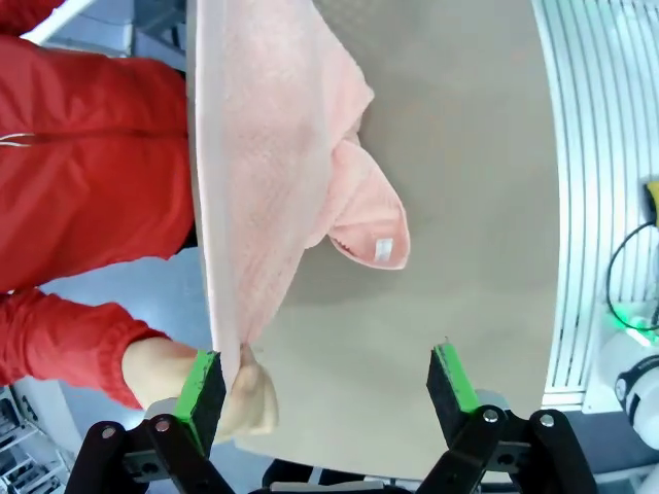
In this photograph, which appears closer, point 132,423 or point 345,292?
point 345,292

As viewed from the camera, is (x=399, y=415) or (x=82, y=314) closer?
(x=82, y=314)

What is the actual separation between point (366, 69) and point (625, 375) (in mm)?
655

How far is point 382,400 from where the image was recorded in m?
0.59

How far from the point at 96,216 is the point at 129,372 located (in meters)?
0.30

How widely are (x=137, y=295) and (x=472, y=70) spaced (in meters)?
2.09

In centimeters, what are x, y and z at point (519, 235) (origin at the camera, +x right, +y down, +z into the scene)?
(26.7, -2.5, 47.8)

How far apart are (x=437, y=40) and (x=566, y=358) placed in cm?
61.5

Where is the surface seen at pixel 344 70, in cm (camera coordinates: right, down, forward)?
(2.0, -23.7, 44.5)

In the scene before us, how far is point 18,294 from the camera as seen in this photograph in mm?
386

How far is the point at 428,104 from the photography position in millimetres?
486

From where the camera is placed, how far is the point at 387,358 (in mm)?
577

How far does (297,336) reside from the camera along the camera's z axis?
0.62m

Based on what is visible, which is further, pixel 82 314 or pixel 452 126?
pixel 452 126

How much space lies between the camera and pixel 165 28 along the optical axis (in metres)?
1.22

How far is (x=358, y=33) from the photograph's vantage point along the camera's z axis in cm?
49.7

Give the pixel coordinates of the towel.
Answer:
[256,154]

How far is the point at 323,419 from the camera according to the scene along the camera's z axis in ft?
2.10
